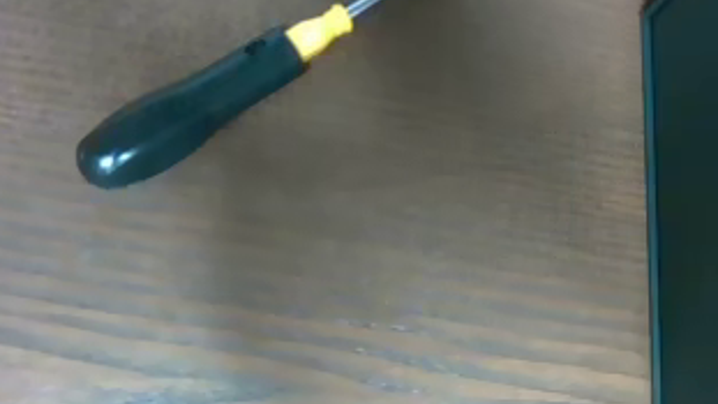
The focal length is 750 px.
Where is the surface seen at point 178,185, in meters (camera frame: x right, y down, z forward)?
(-0.059, -0.005, 0.269)

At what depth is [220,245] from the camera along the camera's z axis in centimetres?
26.6

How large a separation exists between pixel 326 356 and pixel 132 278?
0.223 ft

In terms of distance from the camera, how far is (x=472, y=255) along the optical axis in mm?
271

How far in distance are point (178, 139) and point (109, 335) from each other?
2.65 inches

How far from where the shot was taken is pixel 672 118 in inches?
10.32

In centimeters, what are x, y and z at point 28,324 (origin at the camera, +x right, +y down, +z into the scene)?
(-10.2, 3.9, 25.8)

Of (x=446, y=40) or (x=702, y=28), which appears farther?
(x=446, y=40)

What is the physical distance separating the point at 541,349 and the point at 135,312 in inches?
5.48

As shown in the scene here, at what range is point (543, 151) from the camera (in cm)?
28.0

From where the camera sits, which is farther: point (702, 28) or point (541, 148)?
point (541, 148)

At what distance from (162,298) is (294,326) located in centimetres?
4.3

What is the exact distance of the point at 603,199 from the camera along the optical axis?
0.911 feet

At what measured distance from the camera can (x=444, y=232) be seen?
0.891ft

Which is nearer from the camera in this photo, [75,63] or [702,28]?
[702,28]

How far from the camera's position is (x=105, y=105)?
272 mm

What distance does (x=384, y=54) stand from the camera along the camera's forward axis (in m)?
0.282

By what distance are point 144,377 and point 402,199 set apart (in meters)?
0.104

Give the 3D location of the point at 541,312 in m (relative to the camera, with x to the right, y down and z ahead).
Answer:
(0.067, 0.041, 0.268)

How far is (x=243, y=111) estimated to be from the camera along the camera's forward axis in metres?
0.270

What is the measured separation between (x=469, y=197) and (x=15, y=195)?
14.9 cm
